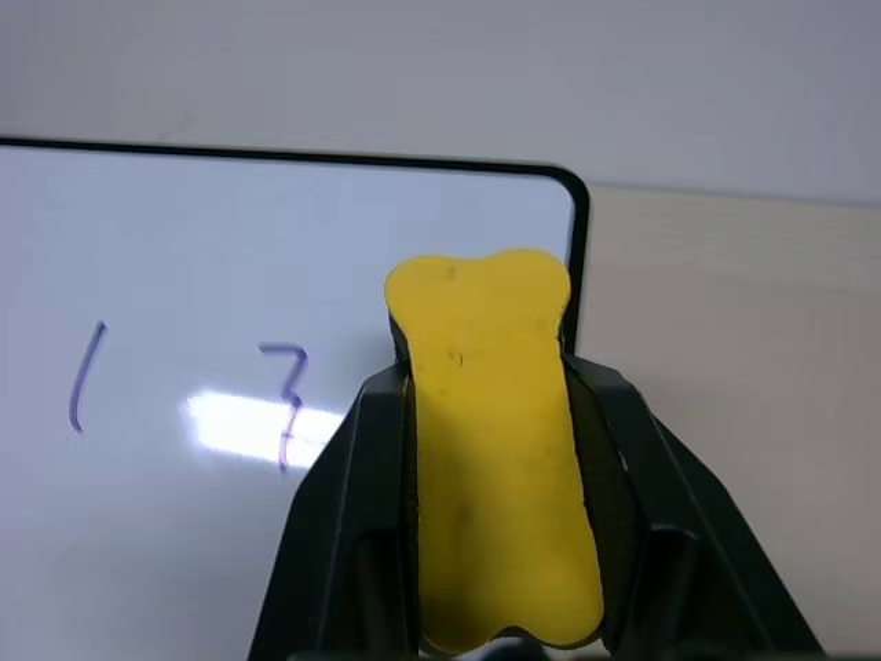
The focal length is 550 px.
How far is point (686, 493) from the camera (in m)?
0.067
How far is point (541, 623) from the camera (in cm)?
7.6
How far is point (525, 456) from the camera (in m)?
0.087
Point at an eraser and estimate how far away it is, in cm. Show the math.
Pixel: (492, 442)
Edge pixels: (474, 258), (513, 625)
Span in pixels = √((513 - 474)² + (625 - 258)²) = 369 px
Actual span ≈ 6.4 cm
Distance = focal length × actual span / span in pixels = 550 × 6.4 / 369 = 9.5 cm
